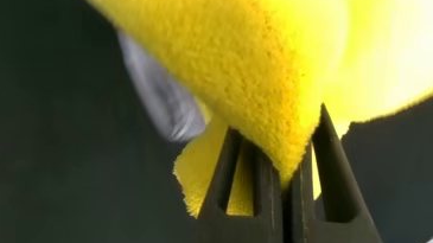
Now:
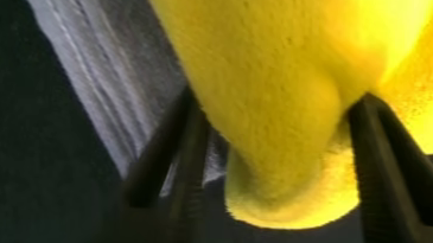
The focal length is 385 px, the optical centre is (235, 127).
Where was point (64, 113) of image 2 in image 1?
[118, 106]
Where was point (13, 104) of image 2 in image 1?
[96, 99]
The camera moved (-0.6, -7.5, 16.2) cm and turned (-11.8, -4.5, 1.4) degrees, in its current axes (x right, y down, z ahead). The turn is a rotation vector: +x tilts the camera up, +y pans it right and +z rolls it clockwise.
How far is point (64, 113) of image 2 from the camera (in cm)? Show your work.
In image 1: (118, 106)
Lens distortion: small
Without the rotation = (118, 106) rotated by (11.8, 4.5, -1.4) degrees = (146, 28)
Parallax in y = 28 - 113 = -85 px
Pixels from centre = 28 - 127 = -99 px
Depth = (focal length · move down - pixels from centre · move ahead) / parallax = (385 · (-7.5) - (-99) · 16.2) / (-85) = (-2887.5 - (-1603.8)) / (-85) = -1283.7 / (-85) = 15.1 cm
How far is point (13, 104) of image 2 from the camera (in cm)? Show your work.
In image 1: (96, 99)
Lens distortion: small
Without the rotation = (96, 99) rotated by (11.8, 4.5, -1.4) degrees = (123, 22)
Parallax in x = 123 - 13 = 110 px
Pixels from centre = 123 - 235 = -112 px
Depth = (focal length · move right - pixels from centre · move ahead) / parallax = (385 · (-0.6) - (-112) · 16.2) / 110 = (-231 - (-1814.4)) / 110 = 1583.4 / 110 = 14.4 cm
